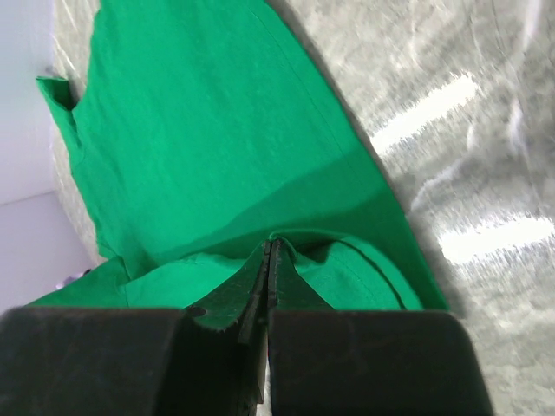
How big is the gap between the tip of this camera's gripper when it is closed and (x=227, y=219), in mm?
158

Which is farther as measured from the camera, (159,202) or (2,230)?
(2,230)

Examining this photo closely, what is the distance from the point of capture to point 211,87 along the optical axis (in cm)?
24.7

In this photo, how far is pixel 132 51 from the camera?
0.308 metres

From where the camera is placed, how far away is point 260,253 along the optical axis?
0.127 m

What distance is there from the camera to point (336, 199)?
0.667 feet

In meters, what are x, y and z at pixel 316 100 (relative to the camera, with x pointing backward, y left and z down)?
(-0.186, -0.018, -0.058)

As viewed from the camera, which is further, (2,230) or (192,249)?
(2,230)

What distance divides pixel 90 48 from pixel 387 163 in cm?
35.5

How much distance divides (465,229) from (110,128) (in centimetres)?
40.4

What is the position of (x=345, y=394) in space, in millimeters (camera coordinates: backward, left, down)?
(-29, -5, 16)

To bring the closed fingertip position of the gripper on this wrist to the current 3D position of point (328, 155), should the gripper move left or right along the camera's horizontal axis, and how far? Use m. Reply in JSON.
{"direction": "right", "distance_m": 0.030}

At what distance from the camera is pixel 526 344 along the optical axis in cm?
15.7

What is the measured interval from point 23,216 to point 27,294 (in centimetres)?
19.5

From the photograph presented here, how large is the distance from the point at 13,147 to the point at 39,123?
85 millimetres

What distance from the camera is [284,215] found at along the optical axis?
242 millimetres

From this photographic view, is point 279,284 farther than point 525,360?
No

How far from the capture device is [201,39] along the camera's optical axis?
0.771 feet

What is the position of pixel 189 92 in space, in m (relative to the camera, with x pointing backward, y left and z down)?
(-0.268, 0.075, -0.090)

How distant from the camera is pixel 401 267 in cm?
18.7

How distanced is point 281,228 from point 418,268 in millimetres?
102

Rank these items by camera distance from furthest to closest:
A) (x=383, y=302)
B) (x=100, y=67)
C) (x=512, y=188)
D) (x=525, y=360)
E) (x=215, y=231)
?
(x=100, y=67) → (x=215, y=231) → (x=383, y=302) → (x=525, y=360) → (x=512, y=188)

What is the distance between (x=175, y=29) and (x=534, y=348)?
293 millimetres

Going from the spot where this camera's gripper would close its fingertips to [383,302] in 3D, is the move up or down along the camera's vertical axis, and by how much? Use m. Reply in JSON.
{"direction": "down", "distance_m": 0.037}

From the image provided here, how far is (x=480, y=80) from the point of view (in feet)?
0.431

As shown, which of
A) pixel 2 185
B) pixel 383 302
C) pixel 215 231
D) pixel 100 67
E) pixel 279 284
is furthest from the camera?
pixel 2 185

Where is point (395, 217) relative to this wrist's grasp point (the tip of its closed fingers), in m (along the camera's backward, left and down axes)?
(-0.030, -0.064, -0.013)
